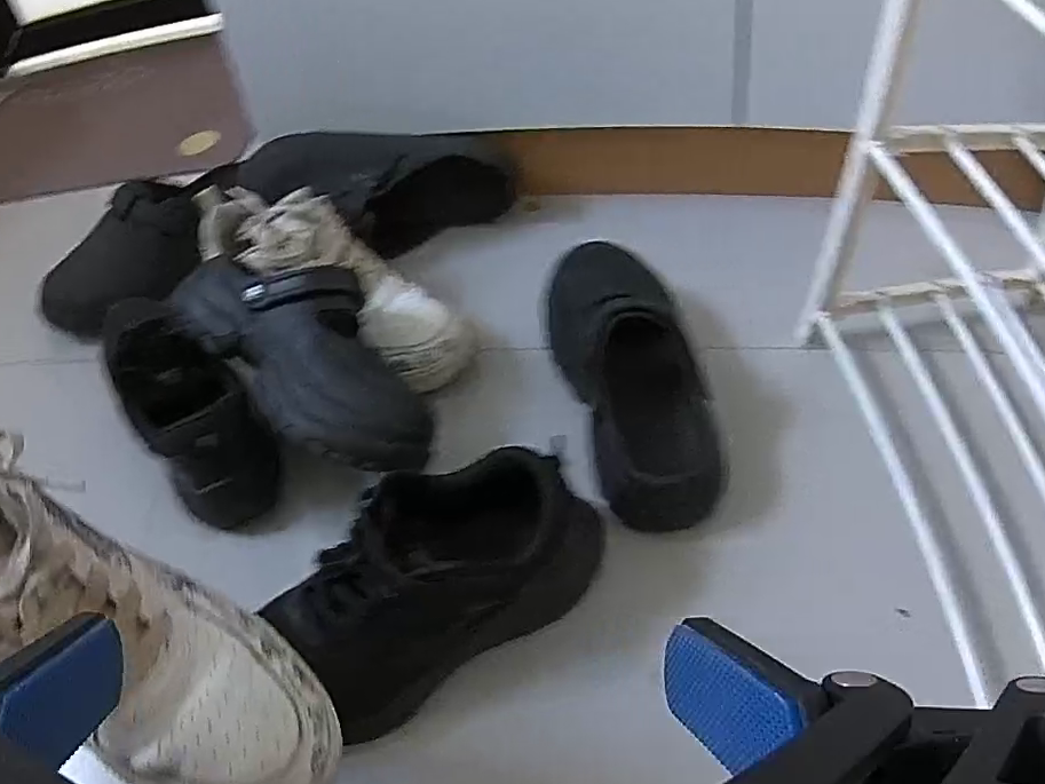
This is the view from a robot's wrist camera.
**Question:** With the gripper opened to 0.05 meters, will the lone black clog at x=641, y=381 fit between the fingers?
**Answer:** No

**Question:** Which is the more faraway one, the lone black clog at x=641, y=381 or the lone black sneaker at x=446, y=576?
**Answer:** lone black clog

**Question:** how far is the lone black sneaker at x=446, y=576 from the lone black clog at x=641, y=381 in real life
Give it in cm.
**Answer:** 22.2

